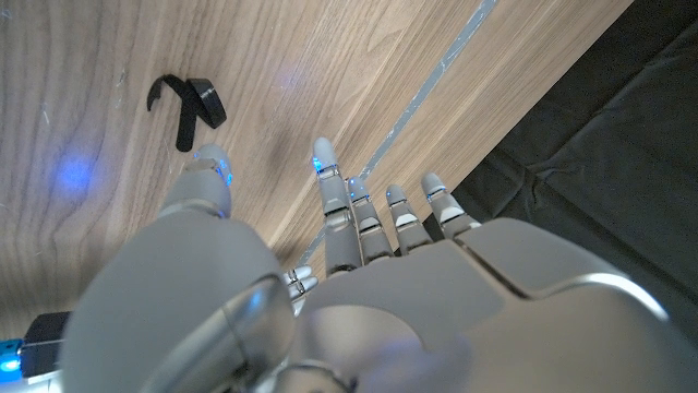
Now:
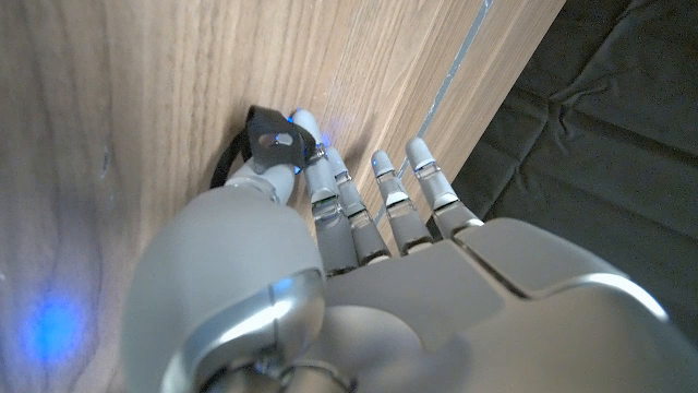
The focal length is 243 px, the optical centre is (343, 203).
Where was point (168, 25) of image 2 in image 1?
[174, 15]
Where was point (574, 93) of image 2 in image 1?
[547, 168]
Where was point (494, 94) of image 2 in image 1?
[470, 146]
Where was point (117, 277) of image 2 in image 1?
[110, 155]
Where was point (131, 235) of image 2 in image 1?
[125, 130]
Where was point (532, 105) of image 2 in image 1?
[511, 168]
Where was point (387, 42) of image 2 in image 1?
[339, 67]
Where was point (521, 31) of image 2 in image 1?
[494, 98]
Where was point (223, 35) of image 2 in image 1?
[207, 29]
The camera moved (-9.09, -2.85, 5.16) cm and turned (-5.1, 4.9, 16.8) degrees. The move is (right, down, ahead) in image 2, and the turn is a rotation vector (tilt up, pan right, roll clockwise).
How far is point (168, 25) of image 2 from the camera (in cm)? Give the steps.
Same point in image 1: (174, 15)
Lens distortion: small, but non-square pixels can throw off triangulation
Estimated depth ≈ 8.9 cm
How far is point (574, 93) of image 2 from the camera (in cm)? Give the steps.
Same point in image 1: (547, 168)
Lens distortion: small, but non-square pixels can throw off triangulation
Estimated depth ≈ 40.5 cm
